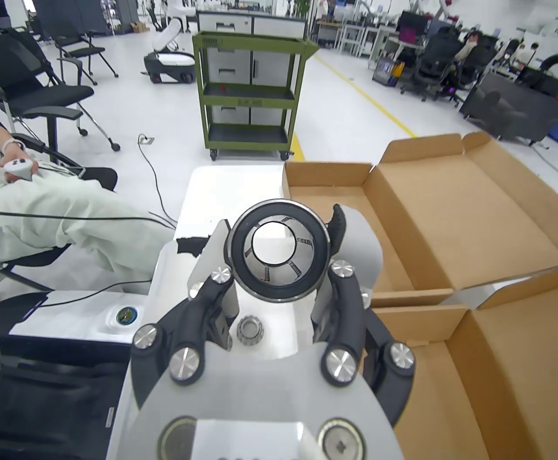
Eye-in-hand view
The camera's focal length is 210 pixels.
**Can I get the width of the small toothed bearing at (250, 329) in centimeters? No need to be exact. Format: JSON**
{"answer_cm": 4}

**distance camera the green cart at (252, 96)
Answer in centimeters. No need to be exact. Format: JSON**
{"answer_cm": 141}

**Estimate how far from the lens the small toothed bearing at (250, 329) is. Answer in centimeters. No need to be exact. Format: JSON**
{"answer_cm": 29}

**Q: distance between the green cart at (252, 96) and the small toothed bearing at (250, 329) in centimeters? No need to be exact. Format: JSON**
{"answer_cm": 151}

